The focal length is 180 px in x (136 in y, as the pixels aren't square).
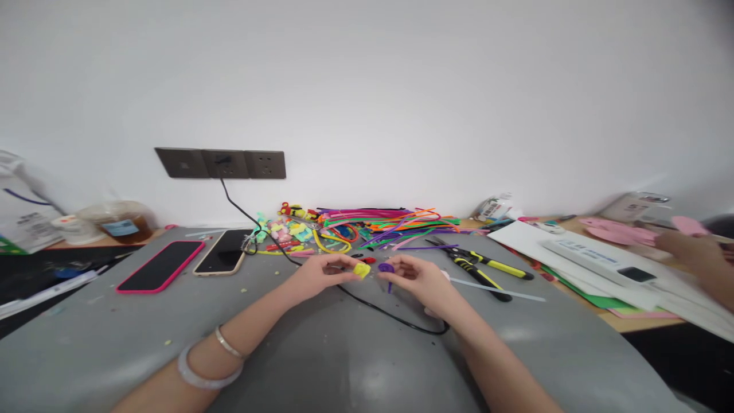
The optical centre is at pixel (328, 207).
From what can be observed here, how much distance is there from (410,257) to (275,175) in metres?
0.361

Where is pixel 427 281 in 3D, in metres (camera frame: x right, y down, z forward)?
(0.136, 0.136, 0.247)

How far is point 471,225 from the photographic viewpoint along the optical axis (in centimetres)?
60.8

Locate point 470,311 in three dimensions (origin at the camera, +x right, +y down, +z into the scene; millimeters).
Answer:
(172, 167, 217)

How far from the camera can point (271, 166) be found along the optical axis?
1.363ft

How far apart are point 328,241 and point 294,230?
0.091 m

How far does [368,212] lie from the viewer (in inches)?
18.62

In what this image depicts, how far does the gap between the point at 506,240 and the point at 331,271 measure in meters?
0.501

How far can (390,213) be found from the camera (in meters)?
0.501

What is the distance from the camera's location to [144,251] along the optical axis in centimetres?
40.9

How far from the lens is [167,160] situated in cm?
37.6

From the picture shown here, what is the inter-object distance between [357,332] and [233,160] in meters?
0.477

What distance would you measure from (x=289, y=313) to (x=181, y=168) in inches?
17.22

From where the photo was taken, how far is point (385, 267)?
29.2 centimetres

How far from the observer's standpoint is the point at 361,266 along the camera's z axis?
0.874 ft

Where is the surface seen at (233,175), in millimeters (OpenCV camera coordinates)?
(-223, -98, 419)

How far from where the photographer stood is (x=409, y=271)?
30.0 centimetres
